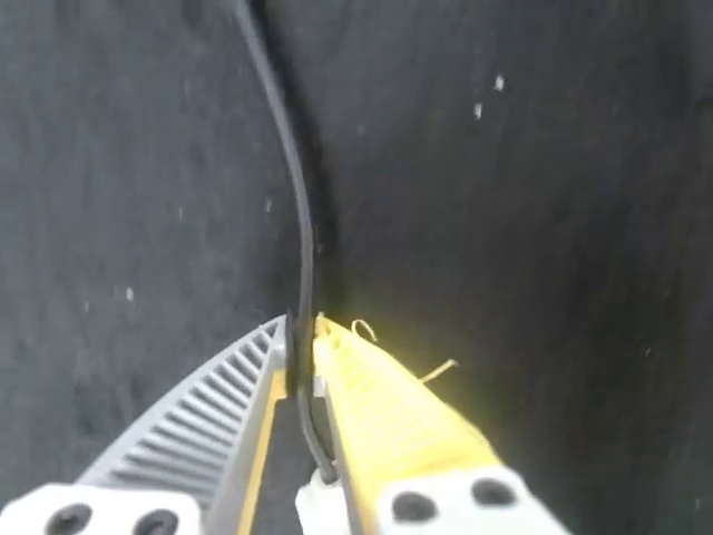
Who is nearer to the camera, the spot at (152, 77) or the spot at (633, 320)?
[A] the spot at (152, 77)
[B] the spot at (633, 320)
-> [A]
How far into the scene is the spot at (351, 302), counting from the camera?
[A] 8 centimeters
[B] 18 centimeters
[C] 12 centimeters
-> [C]
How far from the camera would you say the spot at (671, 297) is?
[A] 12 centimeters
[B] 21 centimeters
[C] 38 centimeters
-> [A]
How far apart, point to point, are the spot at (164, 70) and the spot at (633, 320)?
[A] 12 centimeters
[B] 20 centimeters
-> [A]
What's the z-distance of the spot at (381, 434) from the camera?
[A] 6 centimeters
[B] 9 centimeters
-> [B]
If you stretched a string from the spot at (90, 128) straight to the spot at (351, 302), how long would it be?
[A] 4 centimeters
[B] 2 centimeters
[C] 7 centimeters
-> [C]
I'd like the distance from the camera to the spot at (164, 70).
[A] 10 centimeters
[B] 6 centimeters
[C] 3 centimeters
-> [A]
